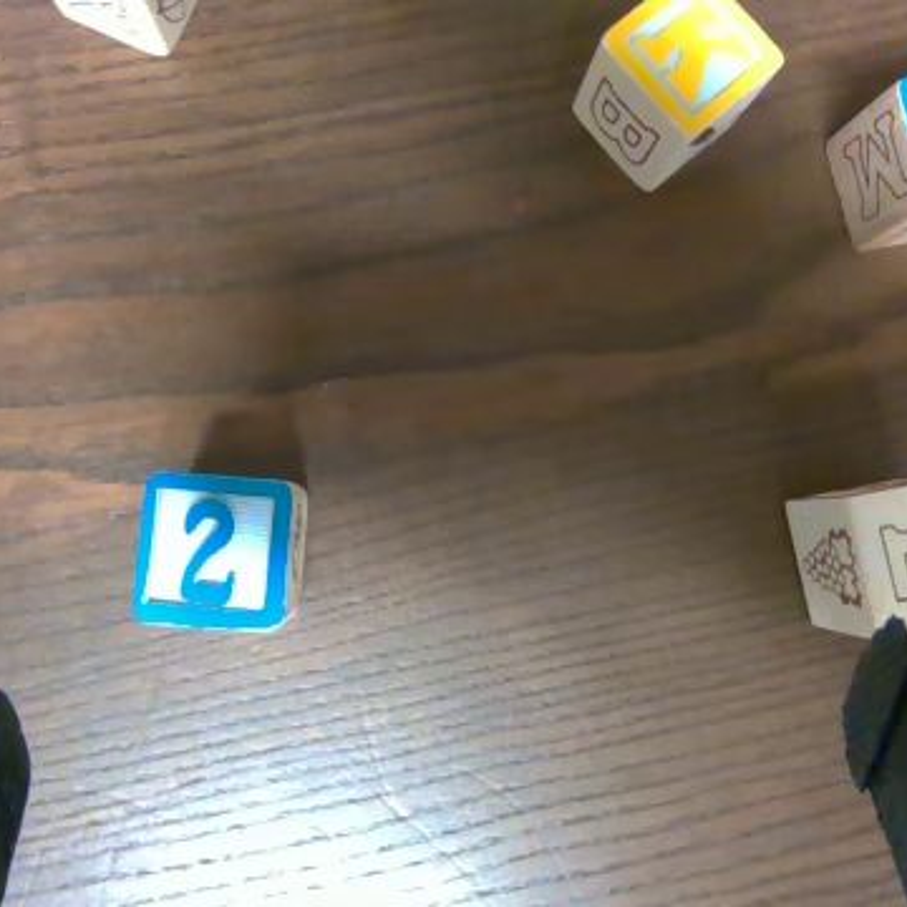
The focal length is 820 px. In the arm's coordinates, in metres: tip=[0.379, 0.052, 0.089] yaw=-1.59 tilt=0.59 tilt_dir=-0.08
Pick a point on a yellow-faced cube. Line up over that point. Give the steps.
Yellow-faced cube: at (689, 59)
Spot straight below the gripper: (404, 664)
Offset right in the picture ≈ 0.059 m
Offset up in the picture ≈ 0.132 m
Picture right, in the arm's axes = (cos(yaw), sin(yaw)) = (cos(-1.59), sin(-1.59)) = (-0.019, -1.000)
Picture up, in the arm's axes = (-sin(yaw), cos(yaw)) = (1.000, -0.019)
Move = offset right * picture right + offset up * picture up = 0.059 * (-0.019, -1.000) + 0.132 * (1.000, -0.019) = (0.131, -0.062) m
Goal = tip + move = (0.379, 0.052) + (0.131, -0.062) = (0.510, -0.010) m
Distance to move = sqrt(0.131^2 + (-0.062)^2) = 0.145 m
Lined up already (within 0.02 m)? 0.145 >= 0.02, so no
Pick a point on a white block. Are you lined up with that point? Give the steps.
White block: at (895, 542)
Spot straight below the gripper: (404, 664)
Offset right in the picture ≈ 0.100 m
Offset up in the picture ≈ 0.028 m
Picture right, in the arm's axes = (cos(yaw), sin(yaw)) = (cos(-1.59), sin(-1.59)) = (-0.019, -1.000)
Picture up, in the arm's axes = (-sin(yaw), cos(yaw)) = (1.000, -0.019)
Move = offset right * picture right + offset up * picture up = 0.100 * (-0.019, -1.000) + 0.028 * (1.000, -0.019) = (0.026, -0.101) m
Goal = tip + move = (0.379, 0.052) + (0.026, -0.101) = (0.405, -0.049) m
Distance to move = sqrt(0.026^2 + (-0.101)^2) = 0.104 m
Lined up (within 0.02 m)? 0.104 >= 0.02, so no
